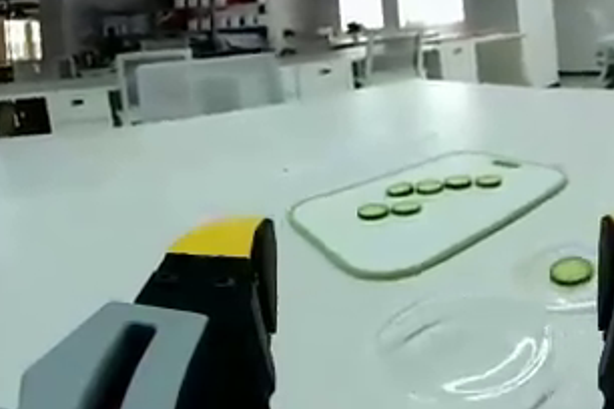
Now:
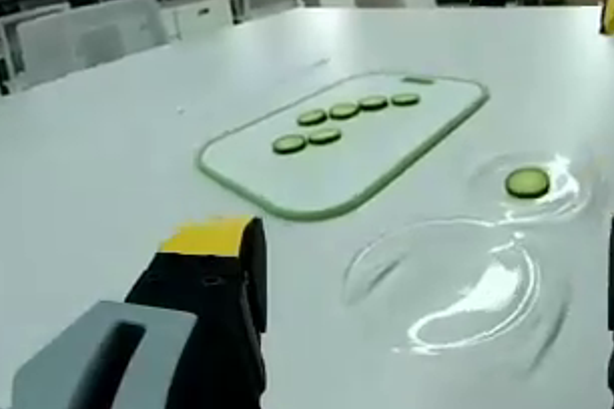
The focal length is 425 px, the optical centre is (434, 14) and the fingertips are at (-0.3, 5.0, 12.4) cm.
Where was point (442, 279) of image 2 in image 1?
[472, 344]
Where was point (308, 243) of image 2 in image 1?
[365, 298]
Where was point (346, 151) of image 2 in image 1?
[421, 223]
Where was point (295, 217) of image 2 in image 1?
[363, 275]
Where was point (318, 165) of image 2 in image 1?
[393, 233]
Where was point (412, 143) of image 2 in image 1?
[484, 222]
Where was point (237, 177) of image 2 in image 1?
[321, 235]
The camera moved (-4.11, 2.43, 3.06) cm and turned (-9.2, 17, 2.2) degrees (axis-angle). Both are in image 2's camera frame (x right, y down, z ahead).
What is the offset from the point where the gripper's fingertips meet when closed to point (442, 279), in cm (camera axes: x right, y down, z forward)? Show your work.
Same point in image 1: (472, 344)
Lens distortion: too large to triangulate
Depth by eye: about 20.0 cm
Right of the camera: about 0.4 cm
Down from the camera: about 14.5 cm
Offset = (right, down, depth) - fingertips = (0.4, 14.5, 20.0) - (-0.3, 5.0, 12.4) = (0.7, 9.5, 7.6) cm
Between the fingers? no
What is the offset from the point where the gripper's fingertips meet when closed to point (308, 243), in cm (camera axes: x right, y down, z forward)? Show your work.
Same point in image 1: (365, 298)
Lens distortion: too large to triangulate
Depth by eye: about 23.6 cm
Right of the camera: about -8.2 cm
Down from the camera: about 14.8 cm
Offset = (right, down, depth) - fingertips = (-8.2, 14.8, 23.6) - (-0.3, 5.0, 12.4) = (-7.9, 9.8, 11.2) cm
Between the fingers? no
